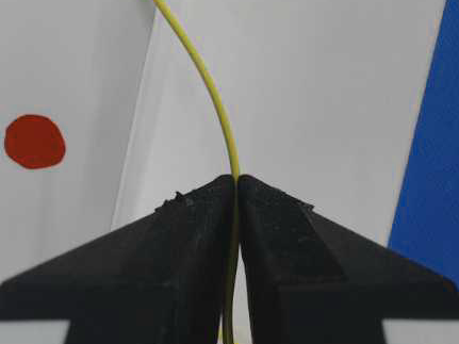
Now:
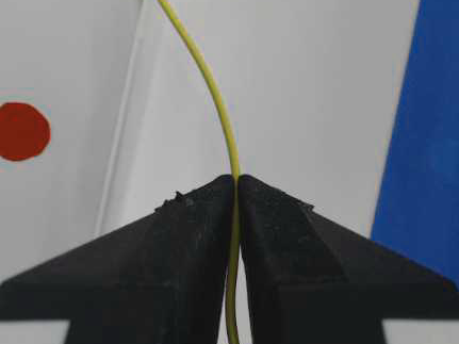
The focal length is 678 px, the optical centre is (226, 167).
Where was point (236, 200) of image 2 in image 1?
on the gripper
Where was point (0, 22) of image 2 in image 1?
out of view
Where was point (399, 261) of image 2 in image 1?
on the gripper
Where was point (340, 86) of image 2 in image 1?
out of view
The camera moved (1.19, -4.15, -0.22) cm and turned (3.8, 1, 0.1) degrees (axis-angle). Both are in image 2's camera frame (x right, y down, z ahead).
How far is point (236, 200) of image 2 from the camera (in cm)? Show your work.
Same point in image 1: it moves with the camera, so can't triangulate
Depth by eye: about 15.2 cm
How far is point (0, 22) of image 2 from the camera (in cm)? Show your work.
Same point in image 1: out of view, so can't triangulate
Depth by eye: about 17.6 cm
